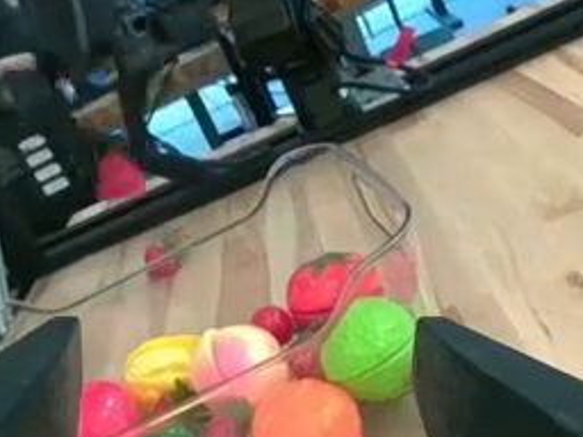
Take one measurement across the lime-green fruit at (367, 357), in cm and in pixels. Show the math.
Real span ~ 4.2 cm
Edge pixels: (367, 299), (367, 399)
Span in pixels = 399 - 299 = 100 px
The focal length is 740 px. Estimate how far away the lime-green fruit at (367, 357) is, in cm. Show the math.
Distance from the camera = focal length * real span / span in pixels = 740 * 4.2 / 100 = 31.1 cm
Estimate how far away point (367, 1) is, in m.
1.80
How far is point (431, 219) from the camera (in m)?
0.52
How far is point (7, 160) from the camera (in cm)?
79.5
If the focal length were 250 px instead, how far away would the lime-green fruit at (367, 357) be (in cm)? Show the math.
Distance from the camera = focal length * real span / span in pixels = 250 * 4.2 / 100 = 10.5 cm
